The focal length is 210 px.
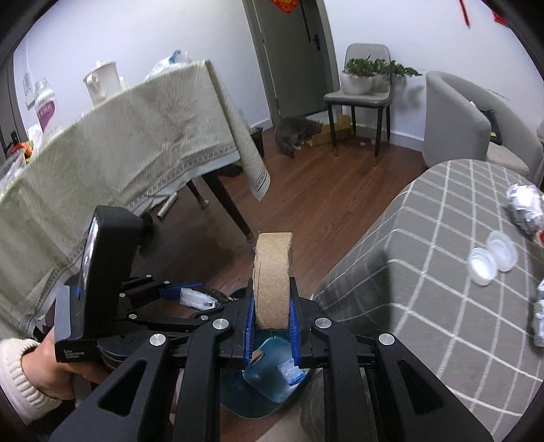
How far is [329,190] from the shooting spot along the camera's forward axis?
1.067 meters

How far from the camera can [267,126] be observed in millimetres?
2106

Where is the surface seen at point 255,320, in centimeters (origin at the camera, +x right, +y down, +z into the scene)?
(-0.8, 4.5, 9.6)

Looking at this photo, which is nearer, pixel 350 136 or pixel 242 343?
pixel 242 343

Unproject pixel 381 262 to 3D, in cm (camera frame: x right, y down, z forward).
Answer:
(9.2, 2.7, 15.4)

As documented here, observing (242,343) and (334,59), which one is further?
(334,59)

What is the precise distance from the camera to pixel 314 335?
2.88 inches

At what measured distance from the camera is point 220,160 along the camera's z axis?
0.491 meters

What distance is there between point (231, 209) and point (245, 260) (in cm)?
23.8

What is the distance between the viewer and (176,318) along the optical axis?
0.483 feet

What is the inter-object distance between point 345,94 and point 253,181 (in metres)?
1.032

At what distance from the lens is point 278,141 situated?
1.541 m

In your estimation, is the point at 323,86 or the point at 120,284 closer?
the point at 120,284

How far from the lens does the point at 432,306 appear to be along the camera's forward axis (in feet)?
0.322

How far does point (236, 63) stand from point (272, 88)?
0.523 meters

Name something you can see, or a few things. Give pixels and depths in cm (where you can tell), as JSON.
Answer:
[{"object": "chair", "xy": [360, 99], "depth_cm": 95.4}, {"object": "grey checked cloth", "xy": [442, 272], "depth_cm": 11.2}, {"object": "cat", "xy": [296, 133], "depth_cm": 150.3}, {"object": "armchair", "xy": [456, 116]}, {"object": "brown cardboard tape roll", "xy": [273, 279], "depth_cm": 10.1}, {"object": "cloth-covered table", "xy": [119, 143], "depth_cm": 32.1}]

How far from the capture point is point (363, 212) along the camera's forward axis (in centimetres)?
90.1

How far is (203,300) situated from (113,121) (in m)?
0.398
